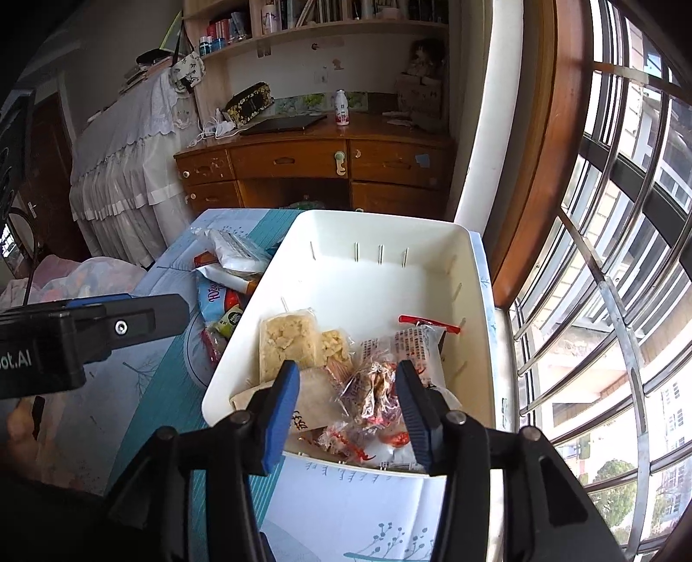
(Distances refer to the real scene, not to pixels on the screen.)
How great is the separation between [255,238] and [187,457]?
1.584 ft

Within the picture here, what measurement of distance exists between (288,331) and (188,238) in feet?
1.416

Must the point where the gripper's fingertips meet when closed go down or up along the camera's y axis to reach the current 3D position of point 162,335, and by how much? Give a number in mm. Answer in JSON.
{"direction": "up", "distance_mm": 19}

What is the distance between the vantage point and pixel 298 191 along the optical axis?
1.393 meters

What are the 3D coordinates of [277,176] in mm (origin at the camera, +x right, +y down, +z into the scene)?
(-272, -481, 944)

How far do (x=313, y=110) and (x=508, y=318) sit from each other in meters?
1.351

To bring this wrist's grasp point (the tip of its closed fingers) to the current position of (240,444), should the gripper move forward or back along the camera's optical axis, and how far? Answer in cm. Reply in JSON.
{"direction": "back", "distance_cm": 6.1}

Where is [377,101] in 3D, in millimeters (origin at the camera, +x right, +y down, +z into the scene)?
(156, -984, 1054)

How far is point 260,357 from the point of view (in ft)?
0.844

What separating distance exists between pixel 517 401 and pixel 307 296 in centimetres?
61.8

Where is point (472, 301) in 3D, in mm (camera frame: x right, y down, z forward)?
(147, 4, 286)

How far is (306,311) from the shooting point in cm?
28.2

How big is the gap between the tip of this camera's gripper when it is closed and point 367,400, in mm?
76

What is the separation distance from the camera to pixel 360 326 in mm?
349

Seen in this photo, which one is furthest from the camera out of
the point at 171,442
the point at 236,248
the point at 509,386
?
the point at 509,386

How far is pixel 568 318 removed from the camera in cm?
41.7

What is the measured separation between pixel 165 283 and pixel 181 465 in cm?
48.3

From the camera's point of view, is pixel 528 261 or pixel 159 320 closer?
pixel 159 320

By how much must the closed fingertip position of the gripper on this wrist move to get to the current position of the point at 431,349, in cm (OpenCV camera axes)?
(8.3, 1.5, 12.1)

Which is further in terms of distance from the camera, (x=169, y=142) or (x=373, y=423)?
(x=169, y=142)

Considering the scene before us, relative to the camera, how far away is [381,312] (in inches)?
14.30

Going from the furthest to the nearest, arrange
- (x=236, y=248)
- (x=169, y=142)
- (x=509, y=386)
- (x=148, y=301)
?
(x=169, y=142) → (x=509, y=386) → (x=236, y=248) → (x=148, y=301)

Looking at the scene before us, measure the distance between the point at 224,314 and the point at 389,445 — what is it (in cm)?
26.8

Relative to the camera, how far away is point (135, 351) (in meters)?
0.329

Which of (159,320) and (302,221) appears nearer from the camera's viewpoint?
(159,320)

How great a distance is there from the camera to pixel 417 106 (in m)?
0.925

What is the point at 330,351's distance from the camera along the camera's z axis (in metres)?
0.290
